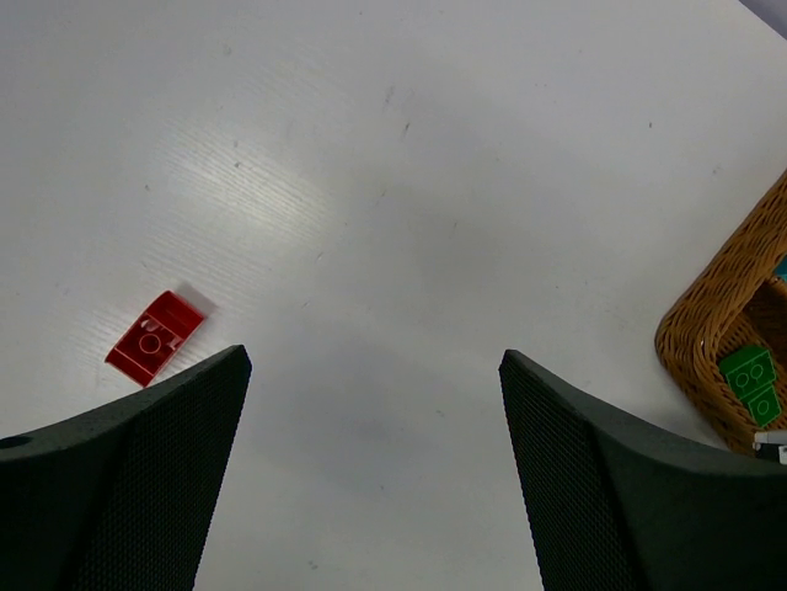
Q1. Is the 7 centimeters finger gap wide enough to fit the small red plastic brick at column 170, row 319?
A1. yes

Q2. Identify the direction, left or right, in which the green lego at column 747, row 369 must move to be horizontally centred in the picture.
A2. left

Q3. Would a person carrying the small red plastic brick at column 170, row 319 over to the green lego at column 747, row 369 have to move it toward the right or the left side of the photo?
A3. right

